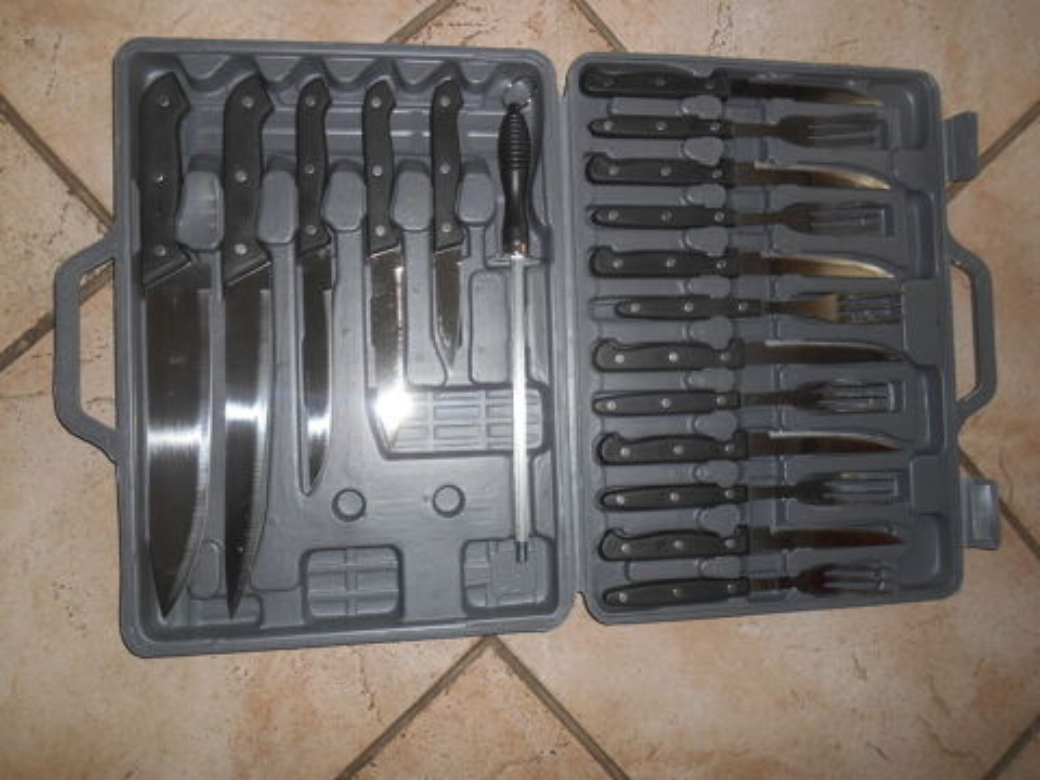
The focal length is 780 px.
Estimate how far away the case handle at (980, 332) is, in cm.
55.5
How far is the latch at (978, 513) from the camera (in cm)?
55.6
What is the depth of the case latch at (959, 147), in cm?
56.2
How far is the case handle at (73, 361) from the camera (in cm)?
46.5
